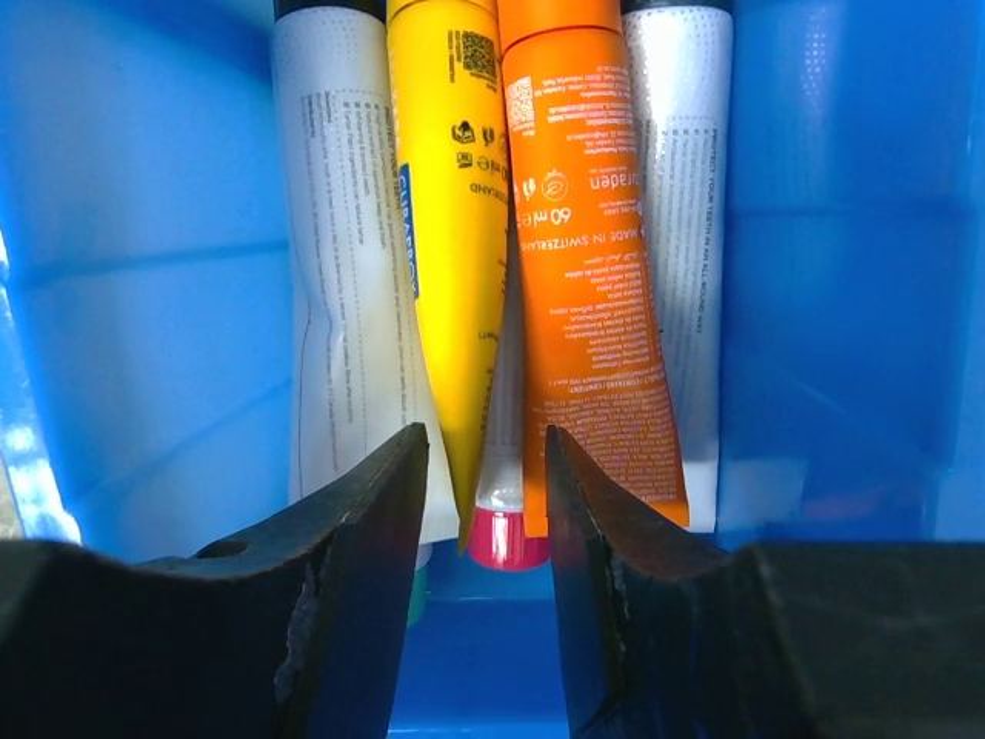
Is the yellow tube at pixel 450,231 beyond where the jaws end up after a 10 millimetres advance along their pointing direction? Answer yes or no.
Yes

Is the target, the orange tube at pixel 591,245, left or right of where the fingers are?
Right

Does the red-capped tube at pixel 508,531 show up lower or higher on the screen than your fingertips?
Lower

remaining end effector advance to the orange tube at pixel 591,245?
33 millimetres

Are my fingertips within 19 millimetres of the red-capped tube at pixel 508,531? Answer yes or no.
No

